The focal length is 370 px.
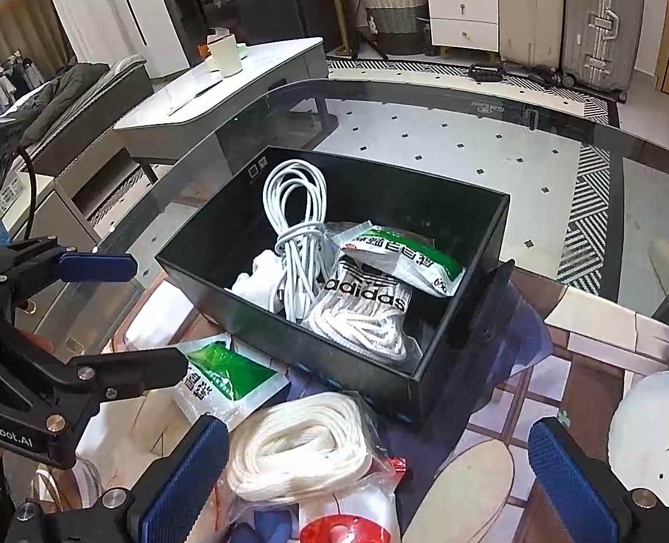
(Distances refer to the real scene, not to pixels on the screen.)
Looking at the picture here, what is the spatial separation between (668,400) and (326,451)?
210 mm

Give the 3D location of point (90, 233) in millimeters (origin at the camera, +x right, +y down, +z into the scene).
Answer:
(-520, -97, 652)

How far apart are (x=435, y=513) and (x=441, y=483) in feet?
0.056

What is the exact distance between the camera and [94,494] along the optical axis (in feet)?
0.627

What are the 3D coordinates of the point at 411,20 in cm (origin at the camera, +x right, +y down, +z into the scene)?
(34.9, -134.2, 158.0)

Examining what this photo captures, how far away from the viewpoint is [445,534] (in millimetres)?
142

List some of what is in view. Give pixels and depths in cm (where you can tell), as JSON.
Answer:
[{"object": "low white side table", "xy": [242, 78], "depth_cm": 94.2}, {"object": "bagged white rope", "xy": [302, 443]}, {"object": "printed mat", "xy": [590, 384], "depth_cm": 17.0}]

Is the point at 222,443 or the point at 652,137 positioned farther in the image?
the point at 652,137

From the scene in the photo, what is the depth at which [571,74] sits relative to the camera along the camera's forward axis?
4.106 feet

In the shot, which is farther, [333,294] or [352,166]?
[352,166]

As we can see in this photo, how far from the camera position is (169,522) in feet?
0.208

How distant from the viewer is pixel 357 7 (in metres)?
1.821

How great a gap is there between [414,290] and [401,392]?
0.079 m

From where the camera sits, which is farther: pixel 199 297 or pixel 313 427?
pixel 199 297

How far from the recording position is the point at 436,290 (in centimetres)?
18.5

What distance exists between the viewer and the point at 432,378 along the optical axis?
0.475 feet

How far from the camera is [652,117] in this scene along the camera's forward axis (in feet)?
3.534

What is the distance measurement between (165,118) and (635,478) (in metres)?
1.156
